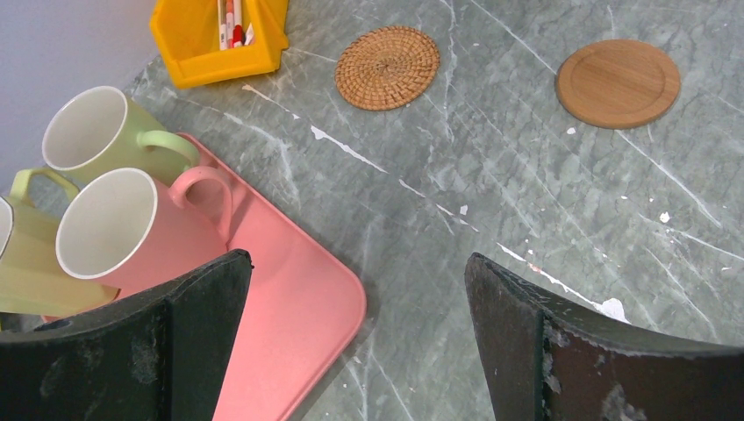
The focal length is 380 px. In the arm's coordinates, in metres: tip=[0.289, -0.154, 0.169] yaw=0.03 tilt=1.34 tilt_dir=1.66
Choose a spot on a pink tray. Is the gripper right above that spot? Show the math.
Pink tray: pixel (290, 325)
Going straight down, the gripper lands at: (415, 322)
Offset right in the picture ~ -0.100 m
Offset up in the picture ~ 0.000 m
Picture right, in the arm's axes = (cos(yaw), sin(yaw)) = (cos(0.03), sin(0.03)) = (1.000, 0.030)
Picture up, in the arm's axes = (-sin(yaw), cos(yaw)) = (-0.030, 1.000)
Move = offset right * picture right + offset up * picture up = -0.100 * (1.000, 0.030) + 0.000 * (-0.030, 1.000) = (-0.100, -0.003) m
Target = tip + move = (0.289, -0.154) + (-0.100, -0.003) = (0.189, -0.157) m
Length of the move = sqrt((-0.100)**2 + (-0.003)**2) = 0.100 m
Lined up (within 0.02 m)? 0.100 >= 0.02, so no
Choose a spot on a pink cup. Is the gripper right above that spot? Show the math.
Pink cup: pixel (114, 228)
Going straight down, the gripper lands at: (415, 322)
Offset right in the picture ~ -0.221 m
Offset up in the picture ~ 0.066 m
Picture right, in the arm's axes = (cos(yaw), sin(yaw)) = (cos(0.03), sin(0.03)) = (1.000, 0.030)
Picture up, in the arm's axes = (-sin(yaw), cos(yaw)) = (-0.030, 1.000)
Move = offset right * picture right + offset up * picture up = -0.221 * (1.000, 0.030) + 0.066 * (-0.030, 1.000) = (-0.223, 0.059) m
Target = tip + move = (0.289, -0.154) + (-0.223, 0.059) = (0.066, -0.095) m
Length of the move = sqrt((-0.223)**2 + 0.059**2) = 0.231 m
Lined up (within 0.02 m)? 0.231 >= 0.02, so no
